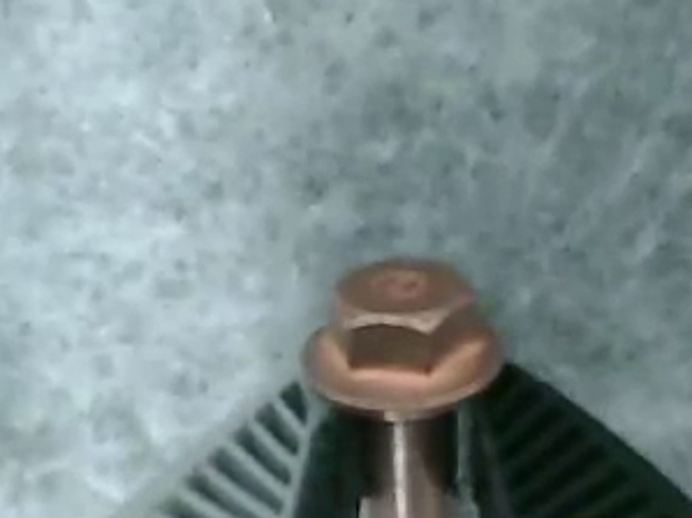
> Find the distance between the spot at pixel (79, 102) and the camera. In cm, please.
Roughly 13.3 cm from the viewpoint.
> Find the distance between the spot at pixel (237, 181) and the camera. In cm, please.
Roughly 13.2 cm from the viewpoint.
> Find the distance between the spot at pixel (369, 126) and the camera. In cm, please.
Roughly 12.9 cm from the viewpoint.
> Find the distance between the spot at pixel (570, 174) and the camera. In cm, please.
Roughly 12.7 cm from the viewpoint.
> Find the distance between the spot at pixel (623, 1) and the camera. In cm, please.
Roughly 12.3 cm from the viewpoint.
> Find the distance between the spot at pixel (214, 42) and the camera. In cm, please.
Roughly 13.0 cm from the viewpoint.
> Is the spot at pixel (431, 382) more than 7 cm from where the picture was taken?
yes
